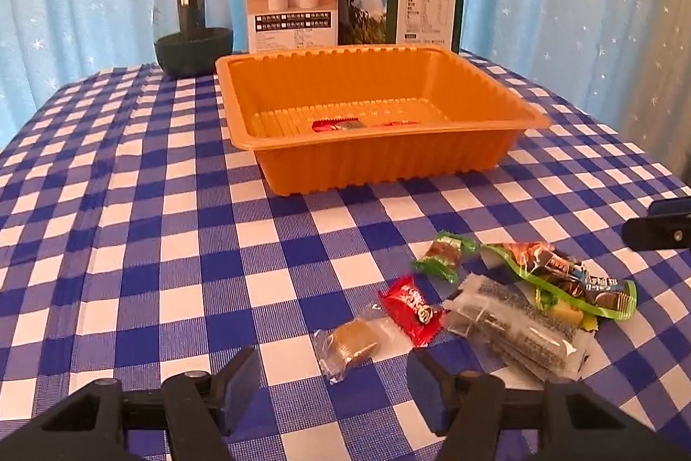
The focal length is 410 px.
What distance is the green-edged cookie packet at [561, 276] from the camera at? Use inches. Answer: 9.1 inches
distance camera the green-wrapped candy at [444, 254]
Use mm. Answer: 258 millimetres
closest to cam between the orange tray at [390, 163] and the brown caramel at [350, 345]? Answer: the brown caramel
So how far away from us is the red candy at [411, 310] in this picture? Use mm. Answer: 221 millimetres
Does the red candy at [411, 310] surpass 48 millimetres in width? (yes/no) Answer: no
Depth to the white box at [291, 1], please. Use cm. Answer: 50.6 centimetres
